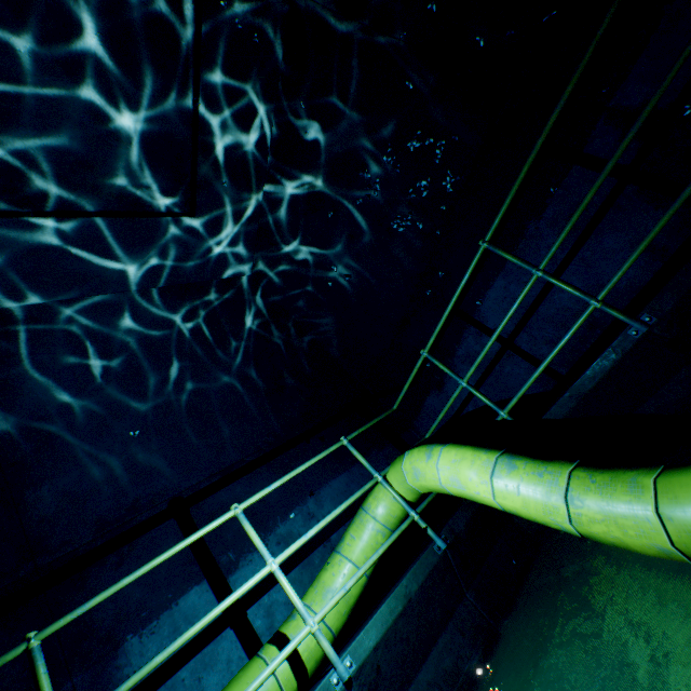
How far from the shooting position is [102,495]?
3609 mm

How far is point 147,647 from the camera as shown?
2998 millimetres

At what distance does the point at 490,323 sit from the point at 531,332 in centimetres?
50

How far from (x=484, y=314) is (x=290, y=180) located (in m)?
3.01

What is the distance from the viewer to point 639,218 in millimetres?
3301

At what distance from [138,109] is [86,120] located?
0.45 metres

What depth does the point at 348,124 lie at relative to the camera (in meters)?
4.08

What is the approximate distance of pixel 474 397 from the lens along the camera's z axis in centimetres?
499

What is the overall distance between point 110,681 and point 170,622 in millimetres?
506

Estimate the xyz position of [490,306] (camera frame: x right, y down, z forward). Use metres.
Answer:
(1.88, -0.51, 4.47)

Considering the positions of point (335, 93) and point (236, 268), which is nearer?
point (335, 93)

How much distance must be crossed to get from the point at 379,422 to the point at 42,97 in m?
5.28

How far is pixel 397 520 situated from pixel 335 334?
10.6ft

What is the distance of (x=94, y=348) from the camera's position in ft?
12.3

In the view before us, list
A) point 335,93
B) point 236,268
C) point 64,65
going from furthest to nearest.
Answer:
point 236,268
point 335,93
point 64,65

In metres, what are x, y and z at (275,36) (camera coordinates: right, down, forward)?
(-0.65, -2.89, 3.23)

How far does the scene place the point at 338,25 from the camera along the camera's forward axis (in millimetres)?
3498

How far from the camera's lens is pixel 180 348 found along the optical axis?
174 inches

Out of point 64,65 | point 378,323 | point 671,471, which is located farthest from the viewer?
point 378,323

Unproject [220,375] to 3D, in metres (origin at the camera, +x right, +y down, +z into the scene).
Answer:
(-1.72, 0.41, 4.77)

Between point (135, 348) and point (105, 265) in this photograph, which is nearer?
point (105, 265)

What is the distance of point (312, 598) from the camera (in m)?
2.96

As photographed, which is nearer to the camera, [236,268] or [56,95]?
[56,95]
